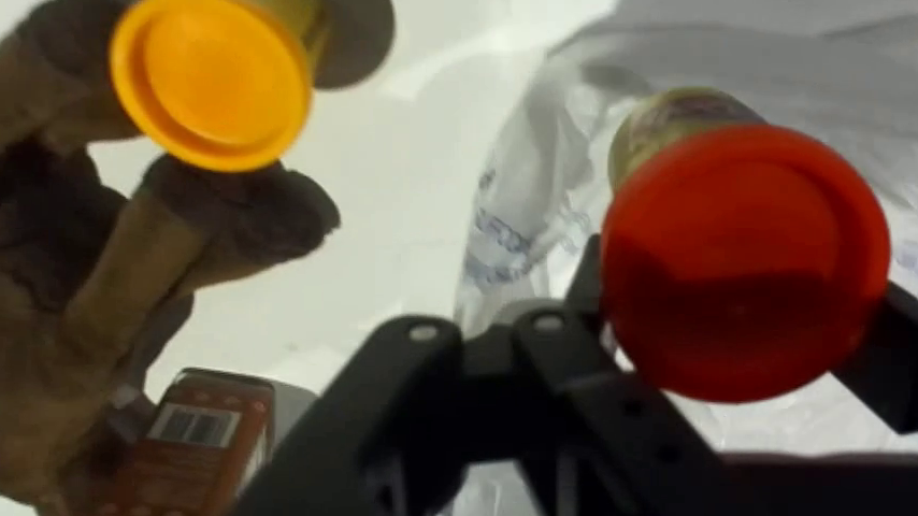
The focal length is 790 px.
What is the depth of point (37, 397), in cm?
26.5
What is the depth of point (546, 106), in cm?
26.5
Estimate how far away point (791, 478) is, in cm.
9.3
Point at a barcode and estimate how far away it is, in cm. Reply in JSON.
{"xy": [199, 427], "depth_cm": 31.0}
